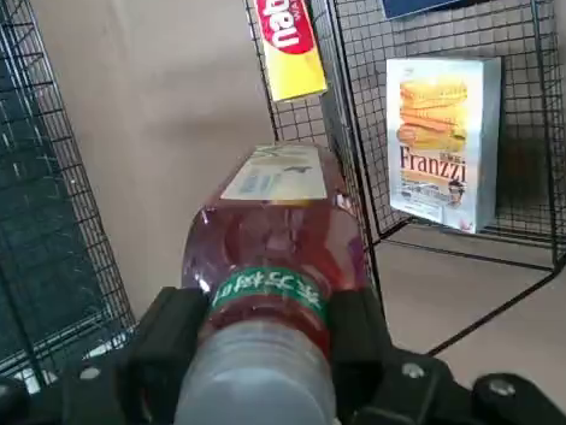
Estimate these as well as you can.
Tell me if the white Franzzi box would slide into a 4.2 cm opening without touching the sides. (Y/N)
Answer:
N
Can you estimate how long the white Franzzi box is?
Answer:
Approx. 15.7 cm
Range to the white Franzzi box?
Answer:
Approx. 42.4 cm
